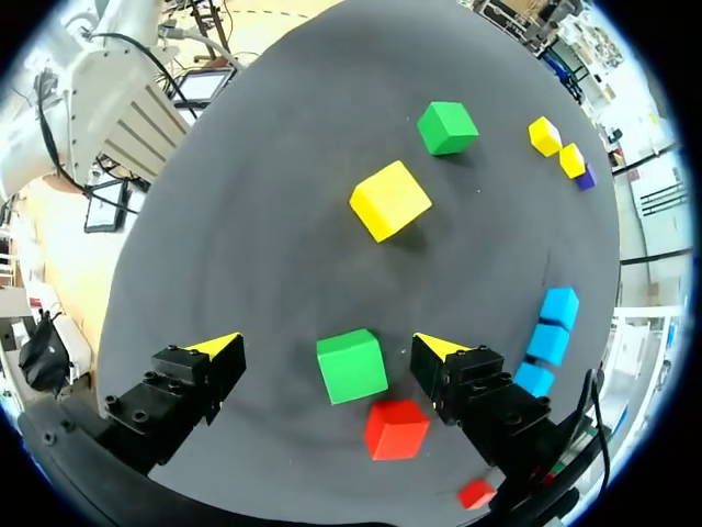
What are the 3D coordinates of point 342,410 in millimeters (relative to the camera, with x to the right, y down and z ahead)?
(4, 99, 125)

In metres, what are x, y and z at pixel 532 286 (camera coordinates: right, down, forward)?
(0.165, 0.025, 0.142)

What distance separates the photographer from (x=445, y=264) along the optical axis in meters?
0.138

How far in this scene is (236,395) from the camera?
4.75 inches

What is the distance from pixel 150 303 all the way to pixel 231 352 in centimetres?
9.1

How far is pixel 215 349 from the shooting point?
7.9cm

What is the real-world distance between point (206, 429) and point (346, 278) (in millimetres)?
155

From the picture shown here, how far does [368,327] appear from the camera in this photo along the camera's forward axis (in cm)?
13.1

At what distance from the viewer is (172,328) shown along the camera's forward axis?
12.2cm

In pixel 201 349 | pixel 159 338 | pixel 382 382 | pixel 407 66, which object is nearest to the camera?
pixel 201 349

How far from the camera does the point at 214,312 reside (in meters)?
0.126

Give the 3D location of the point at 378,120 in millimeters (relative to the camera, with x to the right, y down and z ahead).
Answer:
(31, -98, 145)

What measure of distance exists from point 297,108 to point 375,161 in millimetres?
71

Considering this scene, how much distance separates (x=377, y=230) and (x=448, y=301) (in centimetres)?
6.7

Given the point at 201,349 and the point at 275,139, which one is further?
the point at 275,139

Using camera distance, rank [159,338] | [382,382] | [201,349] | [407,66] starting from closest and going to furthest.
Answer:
1. [201,349]
2. [382,382]
3. [159,338]
4. [407,66]

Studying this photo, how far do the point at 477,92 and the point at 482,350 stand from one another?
0.236 m

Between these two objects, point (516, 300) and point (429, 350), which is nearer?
point (429, 350)

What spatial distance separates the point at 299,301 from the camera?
5.12 inches

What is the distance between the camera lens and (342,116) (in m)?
0.144

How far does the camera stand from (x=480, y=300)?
5.41 inches

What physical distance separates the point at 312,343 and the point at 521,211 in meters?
0.193

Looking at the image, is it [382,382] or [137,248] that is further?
[137,248]
